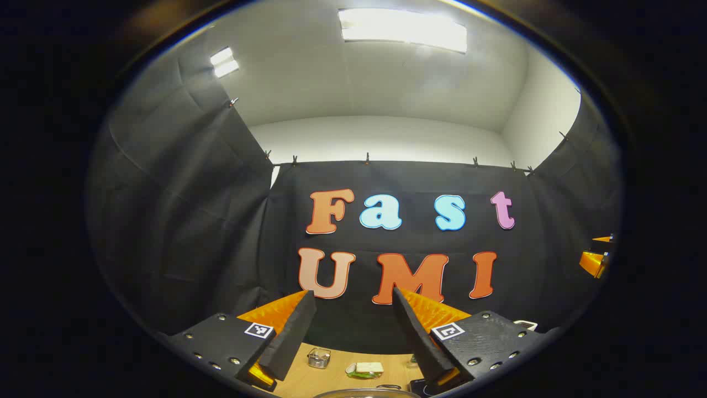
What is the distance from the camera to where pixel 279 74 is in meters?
0.843

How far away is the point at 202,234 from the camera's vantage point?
363 millimetres
